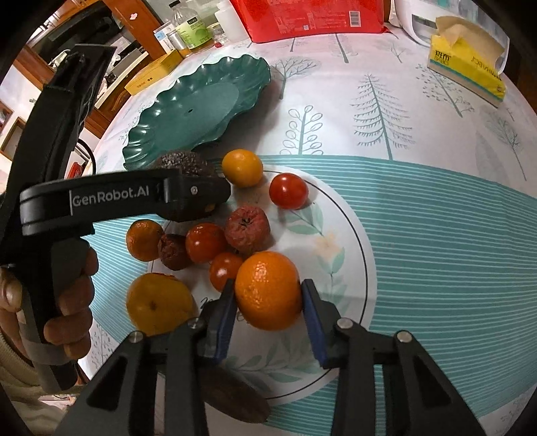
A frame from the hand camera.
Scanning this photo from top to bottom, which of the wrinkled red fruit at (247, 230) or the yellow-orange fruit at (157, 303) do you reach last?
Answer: the yellow-orange fruit
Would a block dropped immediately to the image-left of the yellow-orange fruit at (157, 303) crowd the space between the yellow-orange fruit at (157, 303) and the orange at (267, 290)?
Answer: no
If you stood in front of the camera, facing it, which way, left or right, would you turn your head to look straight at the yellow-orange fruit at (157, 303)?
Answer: right
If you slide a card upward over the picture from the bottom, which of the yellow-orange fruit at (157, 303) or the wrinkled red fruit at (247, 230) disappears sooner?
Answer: the yellow-orange fruit
